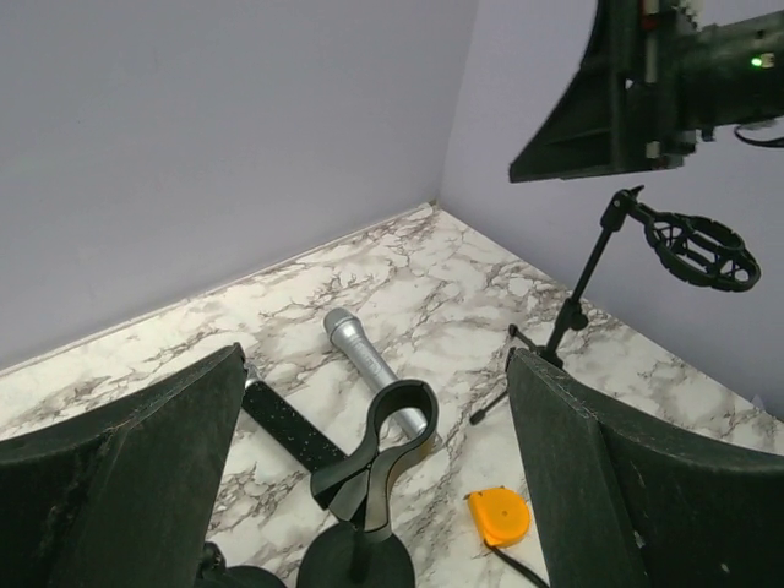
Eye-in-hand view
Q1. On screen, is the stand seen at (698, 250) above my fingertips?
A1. yes

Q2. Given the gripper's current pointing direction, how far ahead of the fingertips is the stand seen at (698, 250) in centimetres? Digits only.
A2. 22.9

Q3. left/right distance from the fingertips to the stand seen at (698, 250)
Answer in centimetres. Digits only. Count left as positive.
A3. -28.2

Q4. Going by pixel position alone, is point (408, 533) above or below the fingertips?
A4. below

